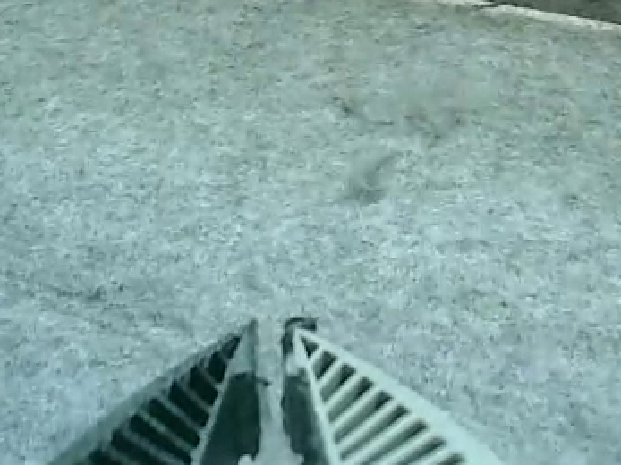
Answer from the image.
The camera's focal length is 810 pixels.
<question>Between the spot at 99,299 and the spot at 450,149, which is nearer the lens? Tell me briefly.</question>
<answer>The spot at 99,299 is the nearer one.</answer>
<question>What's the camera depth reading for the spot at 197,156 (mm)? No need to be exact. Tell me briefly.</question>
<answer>The spot at 197,156 sits about 281 millimetres away.</answer>
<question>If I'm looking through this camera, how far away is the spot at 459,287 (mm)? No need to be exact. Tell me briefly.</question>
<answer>Its depth is about 243 millimetres.</answer>
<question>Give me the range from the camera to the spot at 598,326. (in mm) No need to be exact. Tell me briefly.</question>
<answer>234 millimetres from the camera.</answer>
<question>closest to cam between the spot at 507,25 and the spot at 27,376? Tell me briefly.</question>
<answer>The spot at 27,376 is closest.</answer>
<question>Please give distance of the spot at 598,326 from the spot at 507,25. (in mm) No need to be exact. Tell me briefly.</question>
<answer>Close to 155 millimetres.</answer>
